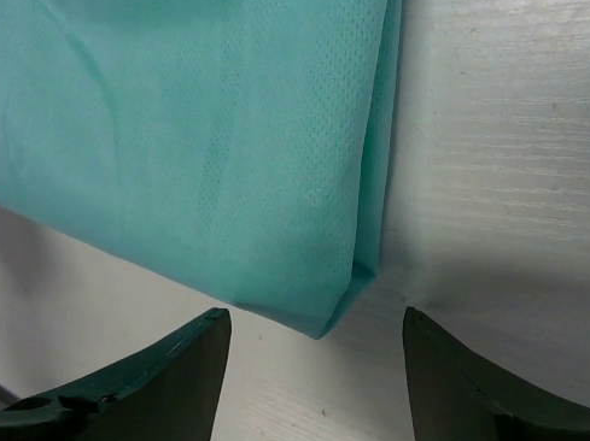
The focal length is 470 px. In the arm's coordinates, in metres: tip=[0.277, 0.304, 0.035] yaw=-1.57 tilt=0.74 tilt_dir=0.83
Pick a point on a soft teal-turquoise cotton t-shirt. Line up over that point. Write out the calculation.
Soft teal-turquoise cotton t-shirt: at (192, 123)
Where the gripper would land: (322, 318)
Gap right in the image ≈ -0.053 m
Gap up in the image ≈ 0.057 m
Image right, in the arm's axes = (cos(yaw), sin(yaw)) = (cos(-1.57), sin(-1.57)) = (0.001, -1.000)
Image up, in the arm's axes = (-sin(yaw), cos(yaw)) = (1.000, 0.001)
Move = gap right * image right + gap up * image up = -0.053 * (0.001, -1.000) + 0.057 * (1.000, 0.001) = (0.057, 0.053) m
New position = tip + move = (0.277, 0.304) + (0.057, 0.053) = (0.334, 0.357) m
Distance to move = sqrt(0.057^2 + 0.053^2) = 0.078 m
Lined up before the move (within 0.02 m)? 0.078 >= 0.02, so no
